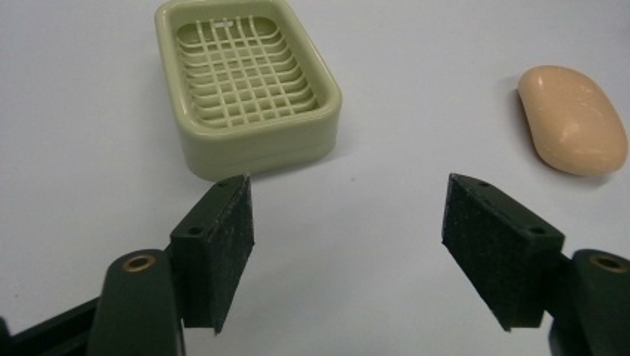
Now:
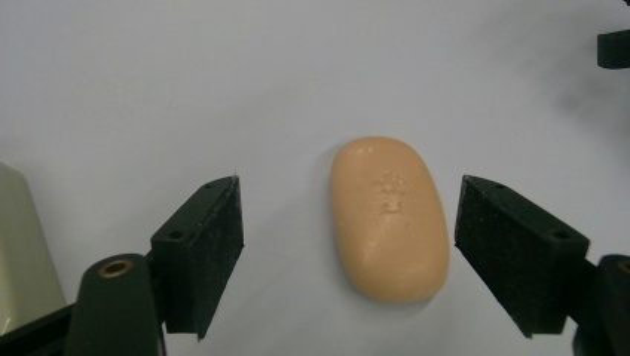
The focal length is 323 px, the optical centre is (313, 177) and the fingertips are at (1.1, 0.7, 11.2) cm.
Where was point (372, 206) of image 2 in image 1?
[568, 100]
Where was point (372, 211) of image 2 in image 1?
[568, 103]
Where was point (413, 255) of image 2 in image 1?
[604, 137]
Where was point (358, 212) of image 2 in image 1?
[557, 103]
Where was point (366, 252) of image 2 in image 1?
[565, 131]
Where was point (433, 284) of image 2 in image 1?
[614, 161]
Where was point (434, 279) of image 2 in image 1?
[616, 158]
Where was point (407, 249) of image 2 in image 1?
[599, 132]
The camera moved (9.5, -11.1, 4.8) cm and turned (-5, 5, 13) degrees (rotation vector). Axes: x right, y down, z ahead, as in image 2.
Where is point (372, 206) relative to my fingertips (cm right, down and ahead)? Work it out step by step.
In image 1: (568, 100)
Lens distortion: small
With the camera's turn undone = (568, 100) rotated by (5, -5, -13) degrees = (507, 24)
Disparity in y = 24 − 206 = -182 px
Pixels from centre = 24 − 177 = -153 px
Depth = (focal length × move down − pixels from centre × move ahead) ÷ disparity = (323 × (-11.1) − (-153) × 4.8) ÷ (-182) = (-3585.3 − (-734.4)) ÷ (-182) = -2850.9 ÷ (-182) = 15.7 cm
Right of the camera = (x − centre x) × depth ÷ focal length = (372 − 313) × 15.7 ÷ 323 = 2.9 cm
Down from the camera = (y − centre y) × depth ÷ focal length = (206 − 177) × 15.7 ÷ 323 = 1.4 cm
From the fingertips = (right, down, depth) − fingertips = (2.9, 1.4, 15.7) − (1.1, 0.7, 11.2) = (1.8, 0.7, 4.5) cm
If I closed now, would that point be between the fingertips? no
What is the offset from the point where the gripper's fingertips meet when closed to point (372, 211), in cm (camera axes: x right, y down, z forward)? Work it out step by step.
In image 1: (568, 103)
Lens distortion: small
With the camera's turn undone = (568, 103) rotated by (5, -5, -13) degrees = (507, 27)
Disparity in y = 27 − 211 = -184 px
Pixels from centre = 27 − 177 = -150 px
Depth = (focal length × move down − pixels from centre × move ahead) ÷ disparity = (323 × (-11.1) − (-150) × 4.8) ÷ (-184) = (-3585.3 − (-720)) ÷ (-184) = -2865.3 ÷ (-184) = 15.6 cm
Right of the camera = (x − centre x) × depth ÷ focal length = (372 − 313) × 15.6 ÷ 323 = 2.8 cm
Down from the camera = (y − centre y) × depth ÷ focal length = (211 − 177) × 15.6 ÷ 323 = 1.6 cm
From the fingertips = (right, down, depth) − fingertips = (2.8, 1.6, 15.6) − (1.1, 0.7, 11.2) = (1.7, 0.9, 4.4) cm
If I closed now, would that point be between the fingertips? no
